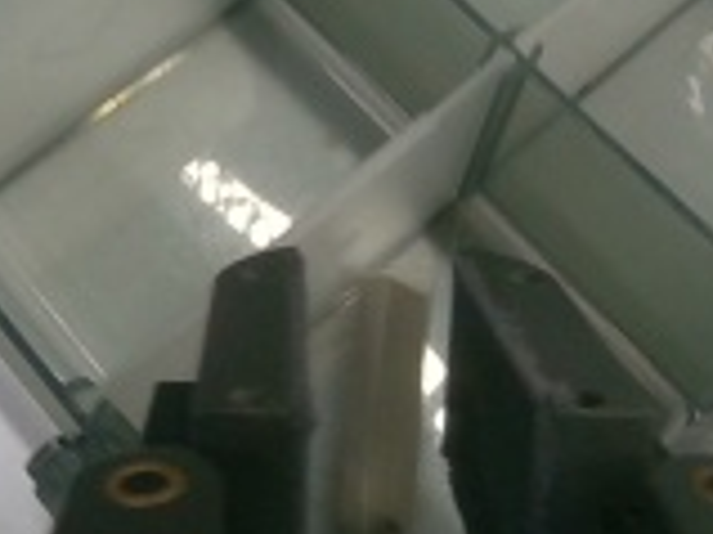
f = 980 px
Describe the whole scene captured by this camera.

Two dark gripper fingers reach into a light-coloured container split into compartments by thin walls. A pale, elongated object lies between the fingers, and bright reflections shine on the glossy floor of the compartments.

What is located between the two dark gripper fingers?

A pale beige, elongated block-like object

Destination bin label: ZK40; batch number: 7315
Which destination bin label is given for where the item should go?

The destination bin label is ZK40.

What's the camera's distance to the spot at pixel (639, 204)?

114 mm.

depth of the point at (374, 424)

122 mm.

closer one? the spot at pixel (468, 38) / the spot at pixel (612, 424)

The spot at pixel (612, 424).

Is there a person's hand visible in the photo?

No, there is no person's hand in view.

